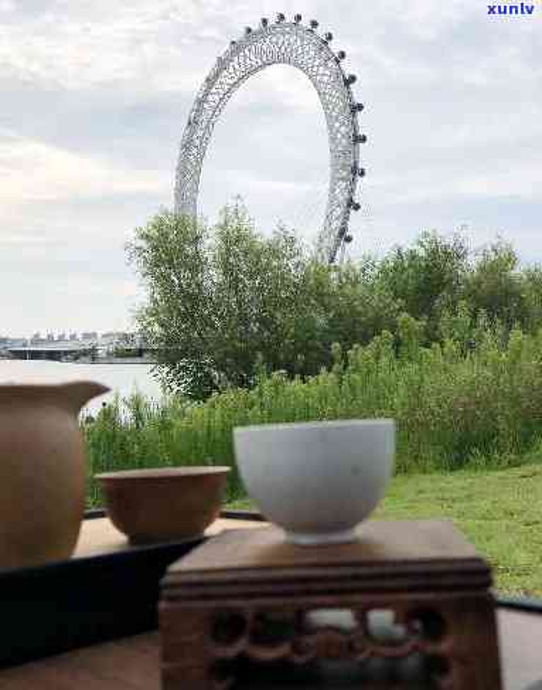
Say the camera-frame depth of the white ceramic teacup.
Somewhere near 58.1 cm.
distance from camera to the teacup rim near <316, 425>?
About 58.0 cm.
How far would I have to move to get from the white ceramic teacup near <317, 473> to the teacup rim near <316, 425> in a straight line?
Somewhere around 2.1 cm.
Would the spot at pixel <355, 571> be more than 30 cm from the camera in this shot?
Yes
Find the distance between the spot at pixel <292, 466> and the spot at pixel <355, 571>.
It comes to 5.7 cm.
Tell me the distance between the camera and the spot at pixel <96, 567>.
Roughly 66.3 cm from the viewpoint.
